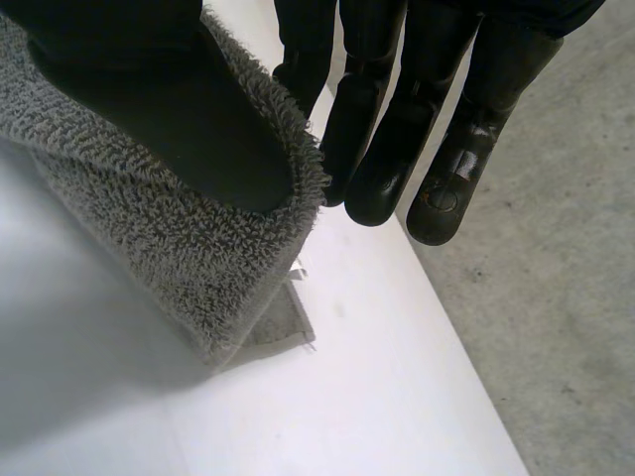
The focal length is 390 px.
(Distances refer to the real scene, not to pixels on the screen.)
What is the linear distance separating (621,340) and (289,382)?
0.512m

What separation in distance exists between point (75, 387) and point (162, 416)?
1.63 inches

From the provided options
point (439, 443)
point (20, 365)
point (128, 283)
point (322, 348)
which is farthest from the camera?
point (439, 443)

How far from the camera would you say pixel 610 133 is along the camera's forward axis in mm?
539

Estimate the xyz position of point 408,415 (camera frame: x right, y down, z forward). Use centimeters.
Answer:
(8.9, 17.0, 36.7)

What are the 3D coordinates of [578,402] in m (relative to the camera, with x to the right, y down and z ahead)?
(0.376, 0.238, 0.550)

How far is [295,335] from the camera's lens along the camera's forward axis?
0.289m

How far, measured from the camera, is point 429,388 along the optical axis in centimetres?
43.6

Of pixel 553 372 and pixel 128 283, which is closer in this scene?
pixel 128 283

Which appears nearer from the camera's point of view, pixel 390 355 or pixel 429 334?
pixel 390 355

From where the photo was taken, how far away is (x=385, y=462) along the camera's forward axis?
0.303m

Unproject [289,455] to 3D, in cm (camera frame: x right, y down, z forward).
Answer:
(-1.5, 13.1, 23.0)

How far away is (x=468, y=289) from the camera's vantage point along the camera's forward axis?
0.631m

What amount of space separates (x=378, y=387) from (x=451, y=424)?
0.521 feet

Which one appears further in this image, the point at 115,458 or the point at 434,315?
the point at 434,315

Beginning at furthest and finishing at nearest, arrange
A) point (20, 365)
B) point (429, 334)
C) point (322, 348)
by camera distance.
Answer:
point (429, 334)
point (322, 348)
point (20, 365)

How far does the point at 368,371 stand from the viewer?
13.66 inches

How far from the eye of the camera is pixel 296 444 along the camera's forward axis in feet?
0.782

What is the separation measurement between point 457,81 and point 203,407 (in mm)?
634

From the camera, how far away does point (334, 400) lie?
0.289 m

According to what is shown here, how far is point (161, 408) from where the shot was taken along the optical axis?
18.4cm

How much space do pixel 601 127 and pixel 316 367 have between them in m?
0.538

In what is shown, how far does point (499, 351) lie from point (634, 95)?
0.407m
